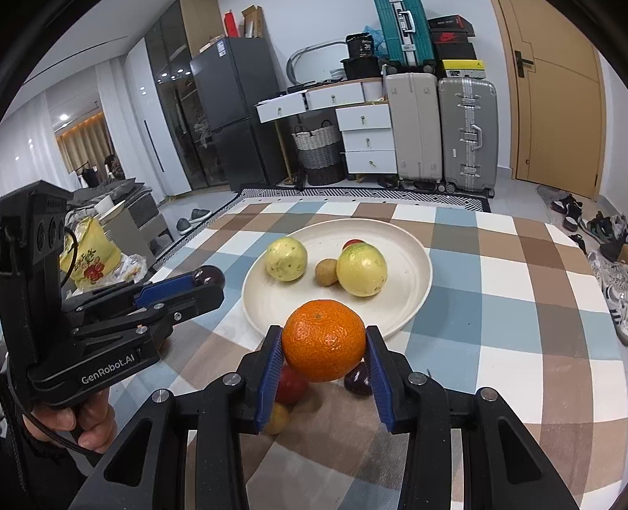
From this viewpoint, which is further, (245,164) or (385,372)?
(245,164)

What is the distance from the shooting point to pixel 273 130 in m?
2.219

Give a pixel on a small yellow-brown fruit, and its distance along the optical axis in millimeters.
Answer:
[278,418], 159 millimeters

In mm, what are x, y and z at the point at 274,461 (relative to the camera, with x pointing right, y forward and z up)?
(-34, 146, -167)

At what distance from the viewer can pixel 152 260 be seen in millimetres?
1363

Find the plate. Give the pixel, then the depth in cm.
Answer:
(416, 268), 27.3 cm

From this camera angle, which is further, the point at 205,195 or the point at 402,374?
the point at 205,195

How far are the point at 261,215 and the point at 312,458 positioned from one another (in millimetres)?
473

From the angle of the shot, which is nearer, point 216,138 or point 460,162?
point 460,162

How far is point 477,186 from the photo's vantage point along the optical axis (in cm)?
144.2

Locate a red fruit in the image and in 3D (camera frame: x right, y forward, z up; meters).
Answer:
(290, 384), at (-0.020, 0.177, -0.104)

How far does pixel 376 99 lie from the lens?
59.43 inches

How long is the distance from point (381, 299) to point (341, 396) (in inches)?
4.53

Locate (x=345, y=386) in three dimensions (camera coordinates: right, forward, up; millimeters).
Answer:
(25, 179, -106)

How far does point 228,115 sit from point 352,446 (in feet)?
8.523

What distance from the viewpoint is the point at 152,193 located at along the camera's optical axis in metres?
3.361

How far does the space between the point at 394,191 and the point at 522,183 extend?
1.246 metres

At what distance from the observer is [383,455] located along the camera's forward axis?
13.3cm

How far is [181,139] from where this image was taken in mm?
2785

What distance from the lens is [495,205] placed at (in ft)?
4.322
